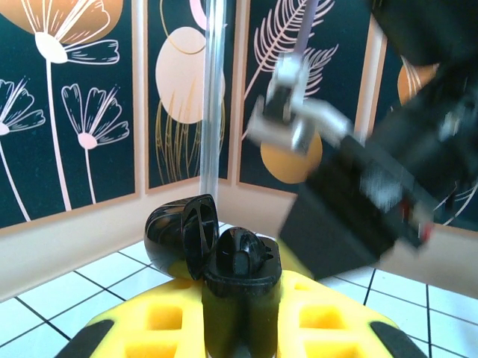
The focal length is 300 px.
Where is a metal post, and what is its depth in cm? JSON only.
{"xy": [213, 97], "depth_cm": 87.0}
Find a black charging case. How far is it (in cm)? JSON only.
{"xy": [240, 298], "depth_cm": 6.9}
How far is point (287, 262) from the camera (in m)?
0.173
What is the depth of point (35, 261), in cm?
54.0
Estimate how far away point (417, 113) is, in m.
0.166
